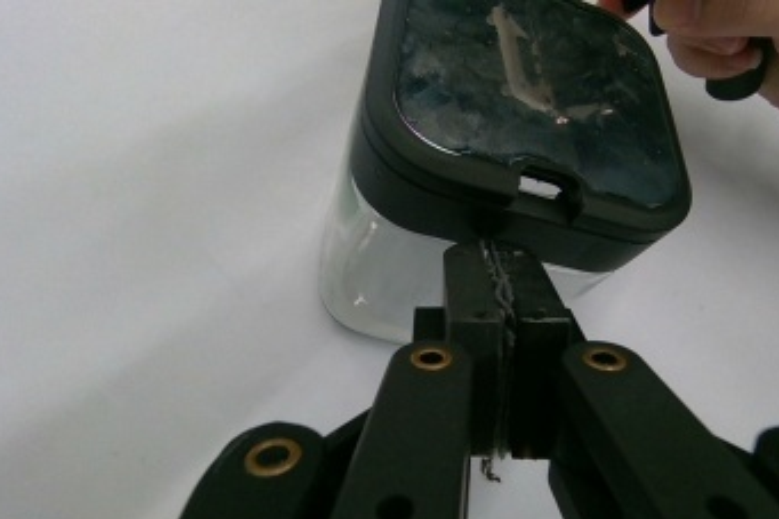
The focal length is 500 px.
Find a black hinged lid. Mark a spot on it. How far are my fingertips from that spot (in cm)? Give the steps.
Where the fingertips would meet: pixel (481, 302), depth ~ 11.2 cm
Black hinged lid: pixel (515, 90), depth ~ 11.5 cm
Forward = object depth - fingertip depth = 11.5 - 11.2 = 0.3 cm
Right of the fingertips ~ 0.8 cm
Down from the fingertips ~ -4.9 cm
Distance = sqrt(forward**2 + right**2 + down**2) = sqrt(0.3**2 + 0.8**2 + (-4.9)**2) = 5.0 cm
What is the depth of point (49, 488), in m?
0.118
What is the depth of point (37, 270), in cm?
14.1
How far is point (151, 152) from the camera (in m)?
0.171
